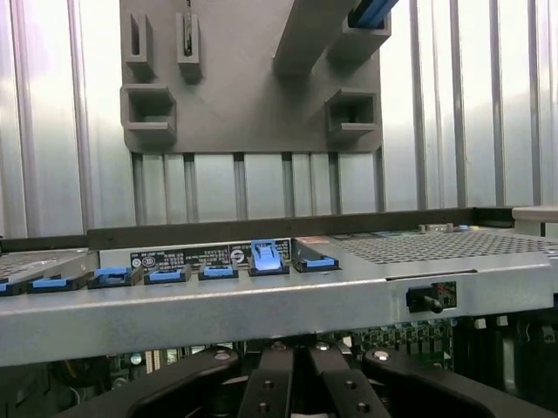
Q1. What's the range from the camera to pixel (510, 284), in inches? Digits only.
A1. 5.0

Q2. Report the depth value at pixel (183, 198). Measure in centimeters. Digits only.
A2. 27.6

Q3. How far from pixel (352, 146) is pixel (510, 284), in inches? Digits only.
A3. 7.4

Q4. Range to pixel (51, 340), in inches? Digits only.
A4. 4.1

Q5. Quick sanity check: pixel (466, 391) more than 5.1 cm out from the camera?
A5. Yes.

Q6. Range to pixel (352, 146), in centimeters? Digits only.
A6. 29.4

